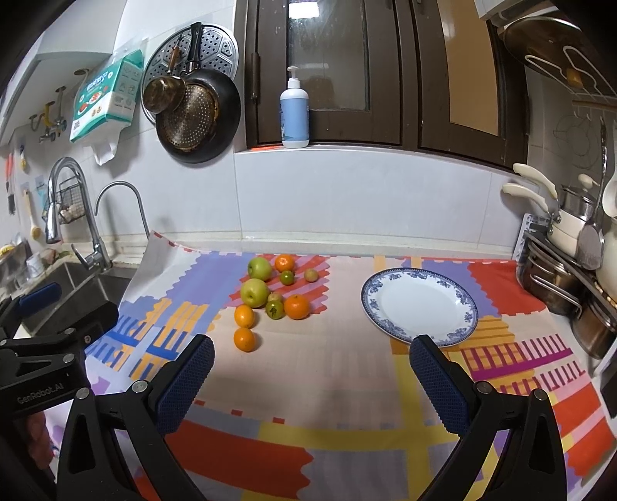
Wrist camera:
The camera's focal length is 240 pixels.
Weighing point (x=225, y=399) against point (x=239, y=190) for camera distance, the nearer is point (x=225, y=399).
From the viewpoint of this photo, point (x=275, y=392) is 0.25 m away.
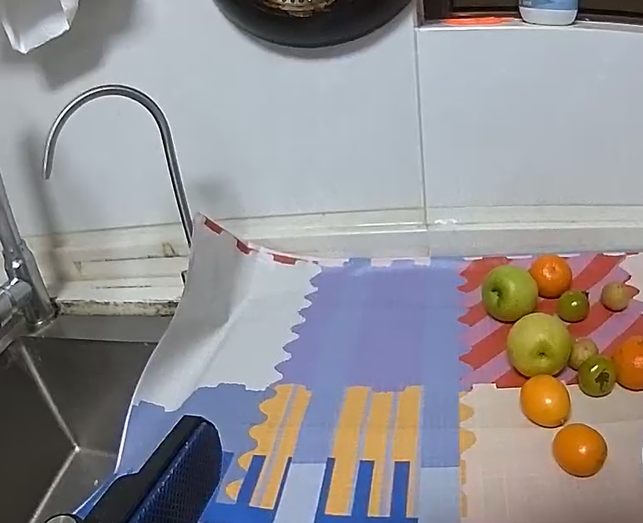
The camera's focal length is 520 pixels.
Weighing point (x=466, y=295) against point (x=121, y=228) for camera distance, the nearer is point (x=466, y=295).
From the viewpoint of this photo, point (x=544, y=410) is 0.30 m away.
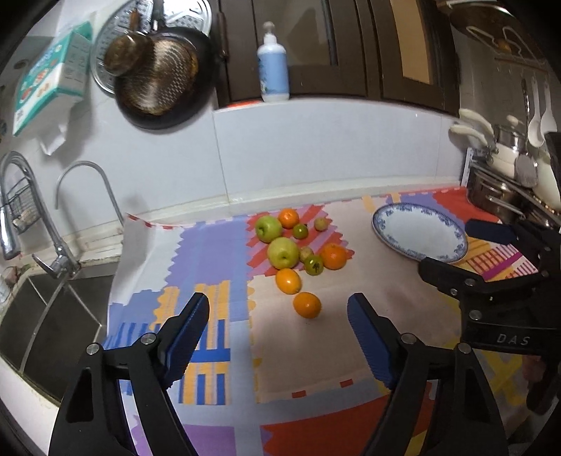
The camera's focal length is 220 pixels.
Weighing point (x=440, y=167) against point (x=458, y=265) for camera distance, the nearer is point (x=458, y=265).
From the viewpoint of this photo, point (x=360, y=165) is 0.46 m away.
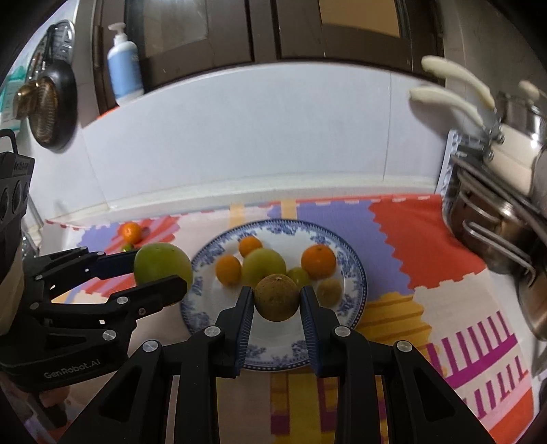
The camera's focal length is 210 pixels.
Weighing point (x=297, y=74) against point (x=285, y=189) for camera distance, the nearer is point (x=297, y=74).
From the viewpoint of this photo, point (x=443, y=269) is 0.22 m away.
